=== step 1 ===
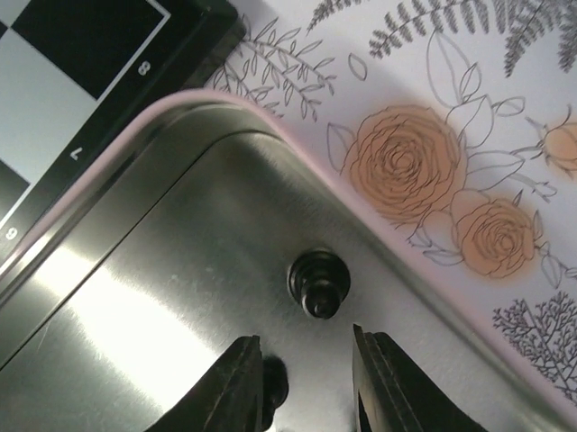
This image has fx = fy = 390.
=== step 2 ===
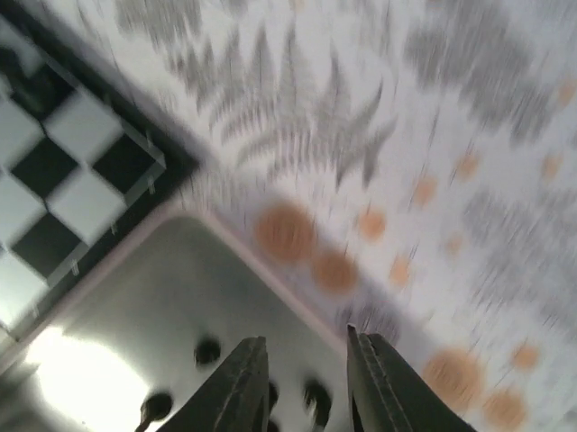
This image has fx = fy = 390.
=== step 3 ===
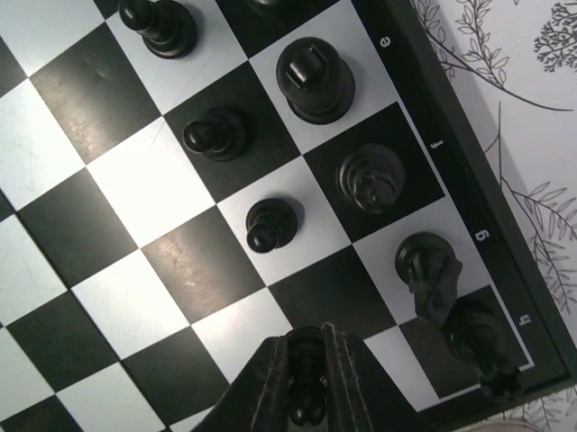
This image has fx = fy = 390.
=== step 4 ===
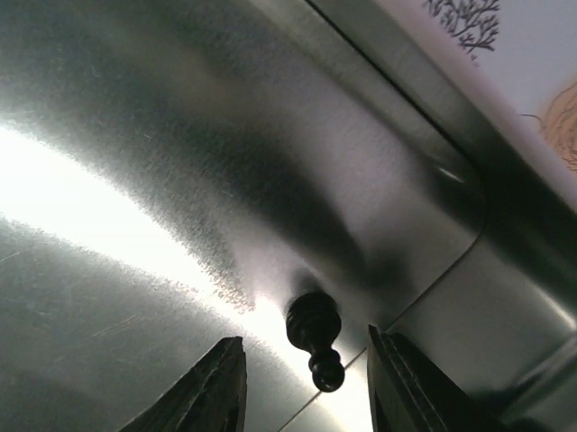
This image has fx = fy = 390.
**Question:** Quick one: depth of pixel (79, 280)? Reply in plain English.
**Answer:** Its depth is about 10 centimetres.

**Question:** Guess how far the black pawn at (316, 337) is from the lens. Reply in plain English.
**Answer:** I'd say 11 centimetres.

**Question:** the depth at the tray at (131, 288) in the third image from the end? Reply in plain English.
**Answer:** Estimated at 24 centimetres.

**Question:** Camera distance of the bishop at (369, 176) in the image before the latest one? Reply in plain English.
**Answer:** 9 centimetres, roughly.

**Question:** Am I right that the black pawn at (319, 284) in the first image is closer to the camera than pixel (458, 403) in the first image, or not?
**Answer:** Yep.

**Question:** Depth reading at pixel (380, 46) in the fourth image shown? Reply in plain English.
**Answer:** Roughly 9 centimetres from the viewpoint.

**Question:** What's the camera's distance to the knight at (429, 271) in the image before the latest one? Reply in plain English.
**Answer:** I'd estimate 10 centimetres.

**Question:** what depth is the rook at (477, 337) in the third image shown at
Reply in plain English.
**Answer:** The depth is 11 centimetres.

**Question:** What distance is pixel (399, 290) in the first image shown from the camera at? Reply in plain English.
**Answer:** Around 13 centimetres.

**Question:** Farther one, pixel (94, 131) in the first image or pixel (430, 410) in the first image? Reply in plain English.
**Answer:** Pixel (94, 131) in the first image is deeper.

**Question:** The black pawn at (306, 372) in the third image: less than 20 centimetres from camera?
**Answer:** Yep.

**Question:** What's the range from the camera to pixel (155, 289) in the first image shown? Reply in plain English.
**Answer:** Depth: 13 centimetres.

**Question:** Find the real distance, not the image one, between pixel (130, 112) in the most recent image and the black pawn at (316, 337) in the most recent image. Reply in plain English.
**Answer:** Best guess: 7 centimetres.

